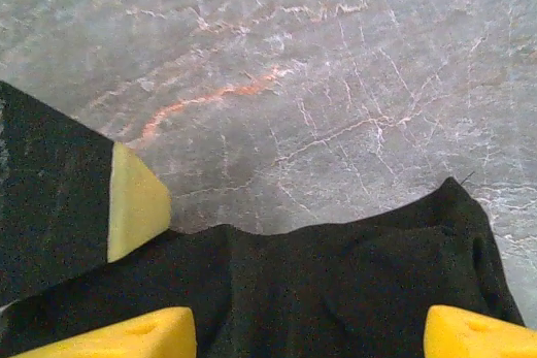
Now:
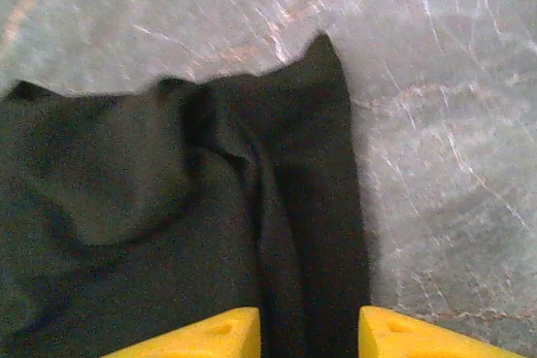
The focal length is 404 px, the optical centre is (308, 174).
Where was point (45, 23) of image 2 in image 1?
[188, 137]
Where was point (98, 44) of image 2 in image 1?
[238, 184]
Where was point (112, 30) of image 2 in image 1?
[256, 178]
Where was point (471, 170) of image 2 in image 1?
out of view
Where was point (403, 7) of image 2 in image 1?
[536, 289]
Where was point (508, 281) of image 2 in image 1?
out of view
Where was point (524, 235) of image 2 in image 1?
out of view
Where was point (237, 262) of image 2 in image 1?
out of view
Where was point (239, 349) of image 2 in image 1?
on the gripper
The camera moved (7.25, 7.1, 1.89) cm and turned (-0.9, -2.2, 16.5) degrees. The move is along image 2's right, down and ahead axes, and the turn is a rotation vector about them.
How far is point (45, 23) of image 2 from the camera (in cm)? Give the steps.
Same point in image 1: (188, 137)
Lens distortion: small
Without the rotation = (188, 137) rotated by (0.9, 2.2, -16.5) degrees = (198, 164)
Disparity in x = 198 - 45 = 153 px
Pixels from centre = 198 - 308 = -110 px
Depth = (focal length * move right - pixels from centre * move ahead) / disparity = (404 * 7.25 - (-110) * 1.89) / 153 = (2929 - (-207.9)) / 153 = 3136.9 / 153 = 20.5 cm
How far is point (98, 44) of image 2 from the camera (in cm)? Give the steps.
Same point in image 1: (238, 184)
Lens distortion: small
Without the rotation = (238, 184) rotated by (0.9, 2.2, -16.5) degrees = (258, 195)
Disparity in x = 258 - 98 = 160 px
Pixels from centre = 258 - 308 = -50 px
Depth = (focal length * move right - pixels from centre * move ahead) / disparity = (404 * 7.25 - (-50) * 1.89) / 160 = (2929 - (-94.5)) / 160 = 3023.5 / 160 = 18.9 cm
